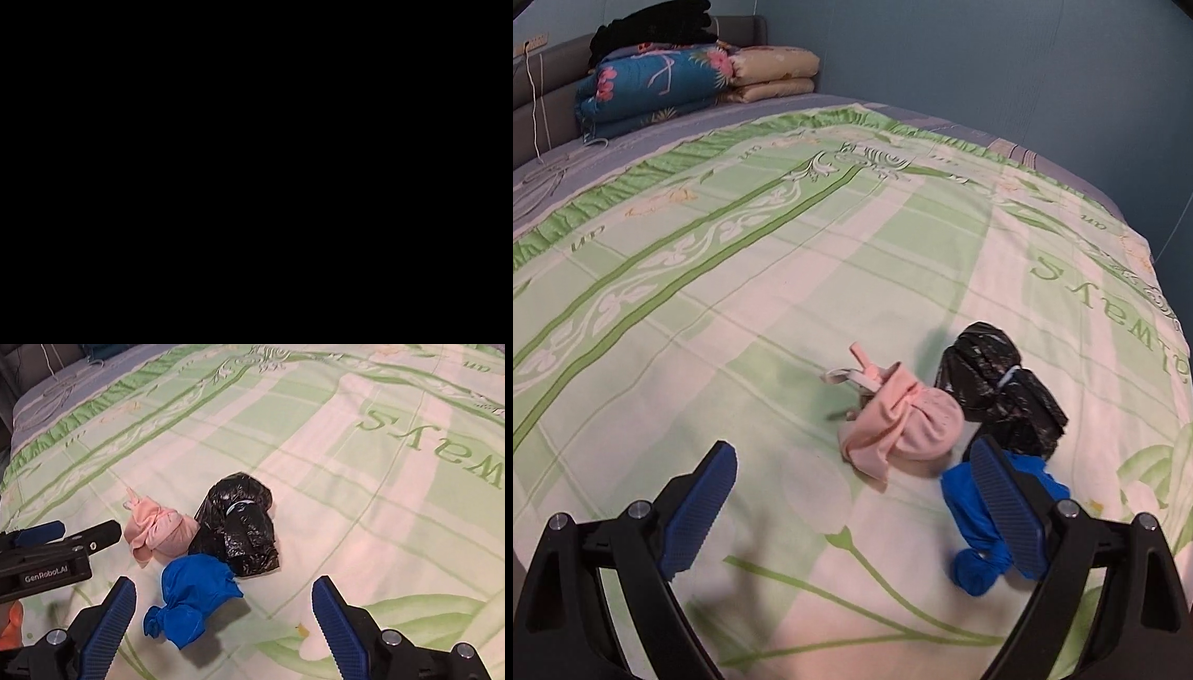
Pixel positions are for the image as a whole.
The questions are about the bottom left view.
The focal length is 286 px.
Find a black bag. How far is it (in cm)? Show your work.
Location: (241, 523)
Edge pixels: (199, 529), (272, 522)
Apparent size = sqrt((272 - 199)^2 + (529 - 522)^2) = 73 px
True size: about 6.8 cm
Distance from the camera = focal length * true size / apparent size = 286 * 6.8 / 73 = 26.6 cm
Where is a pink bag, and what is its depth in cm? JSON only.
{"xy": [160, 529], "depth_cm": 26.2}
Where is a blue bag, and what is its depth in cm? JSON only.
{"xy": [195, 596], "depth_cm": 21.1}
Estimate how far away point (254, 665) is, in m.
0.19
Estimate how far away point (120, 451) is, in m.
0.48
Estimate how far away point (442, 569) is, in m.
0.19
